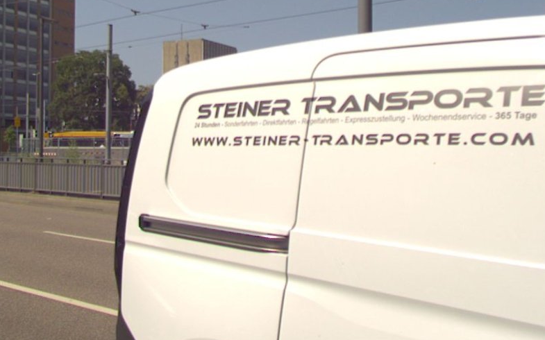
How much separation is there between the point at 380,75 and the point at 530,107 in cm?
45

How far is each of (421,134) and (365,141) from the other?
172 millimetres

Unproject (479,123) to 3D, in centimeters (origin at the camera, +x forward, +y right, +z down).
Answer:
(180, 52, -12)

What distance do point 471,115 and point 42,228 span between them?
11.6m

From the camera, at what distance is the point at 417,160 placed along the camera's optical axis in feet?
6.48

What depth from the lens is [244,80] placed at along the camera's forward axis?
244 centimetres

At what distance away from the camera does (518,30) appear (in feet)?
6.12

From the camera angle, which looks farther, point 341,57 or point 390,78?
point 341,57

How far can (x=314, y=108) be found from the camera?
7.24ft

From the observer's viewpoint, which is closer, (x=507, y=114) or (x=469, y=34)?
(x=507, y=114)

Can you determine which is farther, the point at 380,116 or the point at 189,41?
the point at 189,41

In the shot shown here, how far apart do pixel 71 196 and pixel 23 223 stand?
4558 millimetres

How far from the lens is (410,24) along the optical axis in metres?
2.05

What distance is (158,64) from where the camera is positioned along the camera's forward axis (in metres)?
2.63

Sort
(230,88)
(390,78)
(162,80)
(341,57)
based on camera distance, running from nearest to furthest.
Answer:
(390,78), (341,57), (230,88), (162,80)

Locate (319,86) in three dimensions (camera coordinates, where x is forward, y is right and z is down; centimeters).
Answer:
(221, 15, -26)

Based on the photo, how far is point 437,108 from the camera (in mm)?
1888

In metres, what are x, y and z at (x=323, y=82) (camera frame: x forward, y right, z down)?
(2.21, 0.16, -0.27)

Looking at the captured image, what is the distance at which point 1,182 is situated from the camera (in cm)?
1904

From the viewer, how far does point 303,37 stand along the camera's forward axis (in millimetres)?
2352

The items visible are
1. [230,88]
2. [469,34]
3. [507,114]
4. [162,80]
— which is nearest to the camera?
[507,114]

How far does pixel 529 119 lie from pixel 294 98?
31.7 inches

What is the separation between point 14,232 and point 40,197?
636 centimetres
